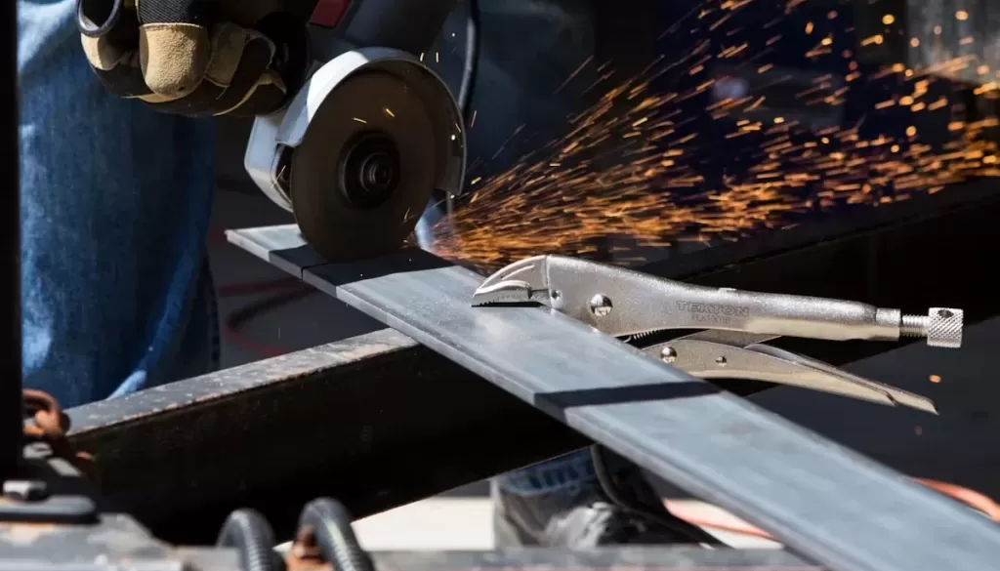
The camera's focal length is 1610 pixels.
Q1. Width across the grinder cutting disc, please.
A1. Approximately 4.3 inches.

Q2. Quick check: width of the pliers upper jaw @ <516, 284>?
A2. My estimate is 0.8 inches.

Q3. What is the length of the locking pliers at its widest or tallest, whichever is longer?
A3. Around 9.5 inches, longest side.

